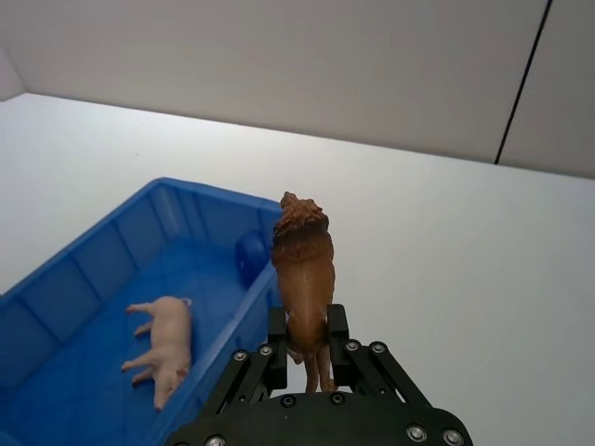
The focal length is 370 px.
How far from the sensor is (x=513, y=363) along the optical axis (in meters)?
0.279

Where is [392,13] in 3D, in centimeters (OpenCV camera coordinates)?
(11.6, -25.2, 43.5)

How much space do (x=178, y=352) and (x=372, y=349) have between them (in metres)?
0.180

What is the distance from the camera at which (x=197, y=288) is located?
1.154ft

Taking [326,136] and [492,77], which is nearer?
[492,77]

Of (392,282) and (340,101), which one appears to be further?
(340,101)

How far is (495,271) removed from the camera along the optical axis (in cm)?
35.0

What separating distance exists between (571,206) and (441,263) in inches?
7.35

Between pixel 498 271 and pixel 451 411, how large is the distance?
0.152 metres

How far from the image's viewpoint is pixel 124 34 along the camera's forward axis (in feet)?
2.020

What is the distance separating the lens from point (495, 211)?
1.364 ft

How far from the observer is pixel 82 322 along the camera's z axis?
0.323 metres

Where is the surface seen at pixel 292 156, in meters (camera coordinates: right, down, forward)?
(-0.005, -0.098, 0.536)

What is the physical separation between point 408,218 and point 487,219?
3.39 inches

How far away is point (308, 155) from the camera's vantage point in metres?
0.535

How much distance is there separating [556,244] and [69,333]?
0.470 metres

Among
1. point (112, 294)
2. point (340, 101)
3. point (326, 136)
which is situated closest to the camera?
point (112, 294)

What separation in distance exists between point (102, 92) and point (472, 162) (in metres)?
0.691

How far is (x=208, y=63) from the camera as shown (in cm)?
58.5

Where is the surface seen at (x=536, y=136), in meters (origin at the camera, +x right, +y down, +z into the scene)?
(0.300, -0.109, 0.451)

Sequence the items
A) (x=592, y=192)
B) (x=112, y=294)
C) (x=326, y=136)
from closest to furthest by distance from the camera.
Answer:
(x=112, y=294)
(x=592, y=192)
(x=326, y=136)

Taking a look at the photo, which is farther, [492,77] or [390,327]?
[492,77]

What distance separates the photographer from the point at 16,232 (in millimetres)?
445
